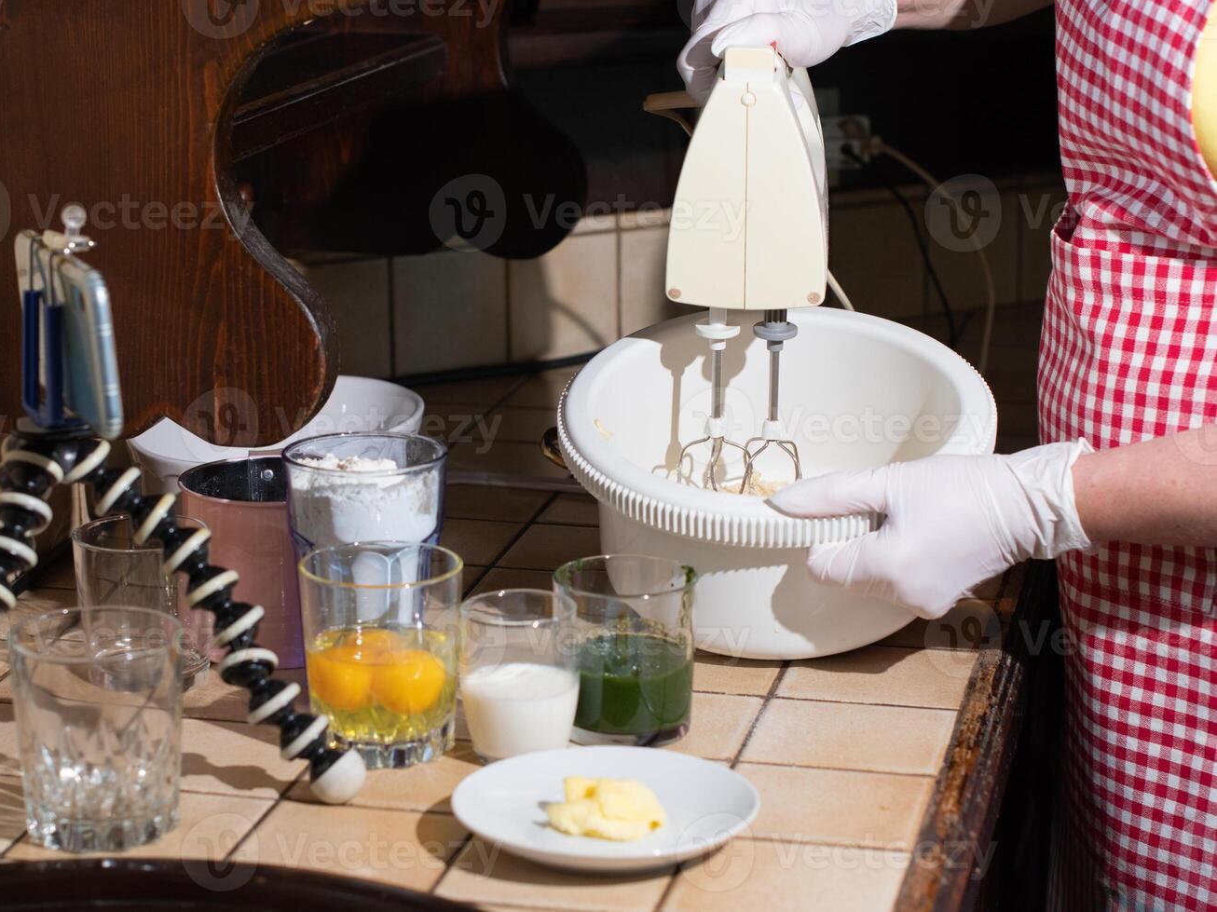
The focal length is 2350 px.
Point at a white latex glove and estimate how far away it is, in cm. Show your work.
Location: (943, 524)
Endpoints: (809, 553), (1072, 501)
Size in the image = sqrt((1072 - 809)^2 + (553 - 501)^2) = 268 px
Actual size ≈ 13.2 cm
Depth = focal length * actual size / size in the image = 2350 * 13.2 / 268 = 115.7 cm
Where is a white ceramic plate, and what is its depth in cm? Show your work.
Location: (663, 771)
Endpoints: (452, 807), (758, 807)
Size in the image = 758 - 452 = 306 px
Actual size ≈ 13.6 cm
Depth = focal length * actual size / size in the image = 2350 * 13.6 / 306 = 104.4 cm
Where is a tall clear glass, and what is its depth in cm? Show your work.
Location: (100, 725)
Endpoints: (97, 607), (102, 850)
Size in the image = sqrt((102 - 97)^2 + (850 - 607)^2) = 243 px
Actual size ≈ 10.6 cm
Depth = focal length * actual size / size in the image = 2350 * 10.6 / 243 = 102.5 cm
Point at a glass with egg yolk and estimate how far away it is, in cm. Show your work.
Location: (384, 648)
Endpoints: (371, 544), (398, 766)
Size in the image = sqrt((398 - 371)^2 + (766 - 544)^2) = 224 px
Actual size ≈ 10.4 cm
Depth = focal length * actual size / size in the image = 2350 * 10.4 / 224 = 109.1 cm
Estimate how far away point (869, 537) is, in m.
1.153
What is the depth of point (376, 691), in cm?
108.4
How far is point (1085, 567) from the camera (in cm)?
121.9
